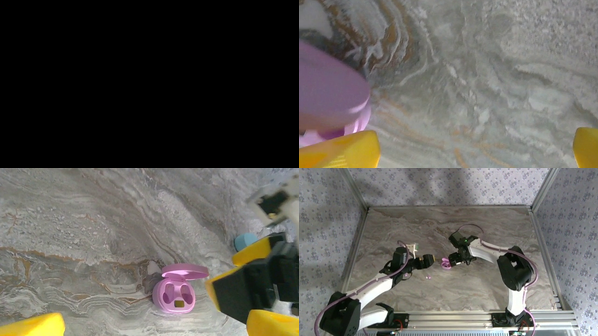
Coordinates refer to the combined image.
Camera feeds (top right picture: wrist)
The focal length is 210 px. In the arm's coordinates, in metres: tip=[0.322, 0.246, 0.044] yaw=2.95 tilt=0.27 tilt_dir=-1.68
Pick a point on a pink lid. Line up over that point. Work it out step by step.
Pink lid: pixel (326, 92)
Going straight down, the gripper lands at: (477, 113)
Gap right in the image ≈ -0.054 m
Gap up in the image ≈ 0.027 m
Image right, in the arm's axes = (cos(yaw), sin(yaw)) = (cos(2.95), sin(2.95)) = (-0.982, 0.190)
Image up, in the arm's axes = (-sin(yaw), cos(yaw)) = (-0.190, -0.982)
Move = gap right × image right + gap up × image up = -0.054 × (-0.982, 0.190) + 0.027 × (-0.190, -0.982) = (0.048, -0.037) m
Target = tip + move = (0.322, 0.246) + (0.048, -0.037) = (0.370, 0.209) m
Length of the move = √(0.048² + (-0.037)²) = 0.061 m
Lined up before moving (within 0.02 m)? 0.061 ≥ 0.02, so no
